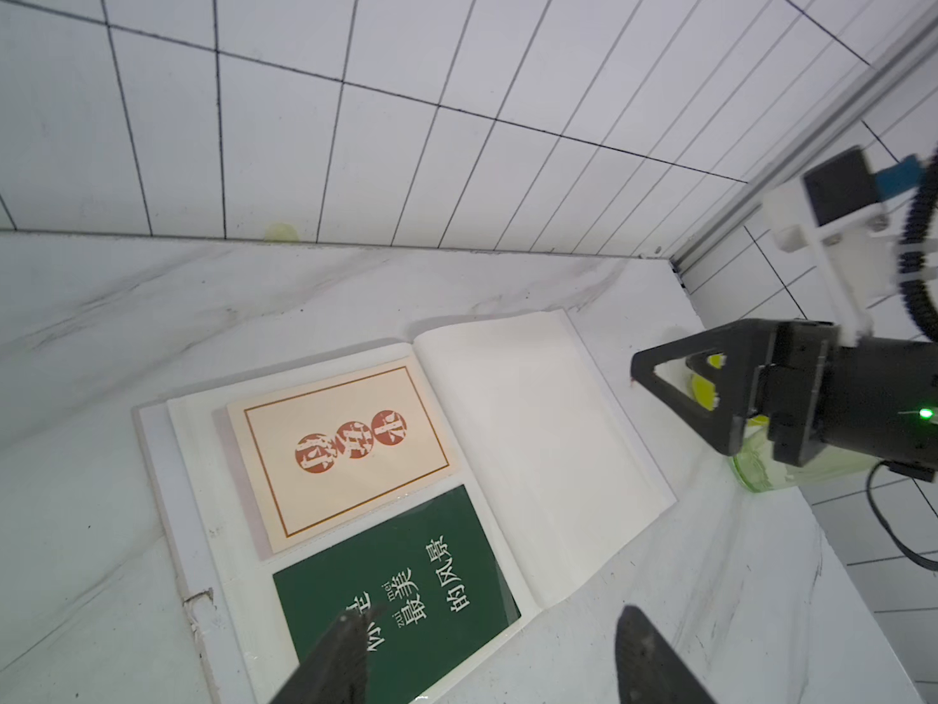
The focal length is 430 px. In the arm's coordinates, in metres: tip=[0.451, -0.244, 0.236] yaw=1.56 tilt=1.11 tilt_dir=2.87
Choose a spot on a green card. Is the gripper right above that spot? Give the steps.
Green card: at (417, 570)
Going straight down, the gripper lands at: (316, 658)
Offset right in the picture ≈ 0.058 m
Offset up in the picture ≈ 0.050 m
Picture right, in the arm's axes = (cos(yaw), sin(yaw)) = (cos(1.56), sin(1.56)) = (0.011, 1.000)
Picture up, in the arm's axes = (-sin(yaw), cos(yaw)) = (-1.000, 0.011)
Move = offset right × picture right + offset up × picture up = 0.058 × (0.011, 1.000) + 0.050 × (-1.000, 0.011) = (-0.049, 0.059) m
New position = tip + move = (0.451, -0.244) + (-0.049, 0.059) = (0.402, -0.185) m
Distance to move = √((-0.049)² + 0.059²) = 0.077 m
Lined up (within 0.02 m)? 0.077 ≥ 0.02, so no
